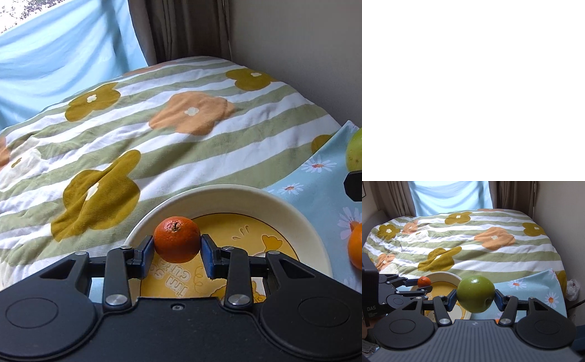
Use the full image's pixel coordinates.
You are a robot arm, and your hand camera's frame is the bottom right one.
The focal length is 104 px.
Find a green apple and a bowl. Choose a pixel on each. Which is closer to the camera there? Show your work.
Green apple: pixel (475, 293), depth ≈ 11.3 cm
Bowl: pixel (445, 274), depth ≈ 29.4 cm
Depths: 11.3 < 29.4
Closer: green apple
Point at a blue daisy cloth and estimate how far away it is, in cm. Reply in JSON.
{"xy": [536, 287], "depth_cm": 27.7}
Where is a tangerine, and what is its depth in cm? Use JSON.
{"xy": [424, 282], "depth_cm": 23.0}
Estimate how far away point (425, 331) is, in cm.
4.3
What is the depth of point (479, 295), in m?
0.11
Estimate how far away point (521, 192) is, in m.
0.93
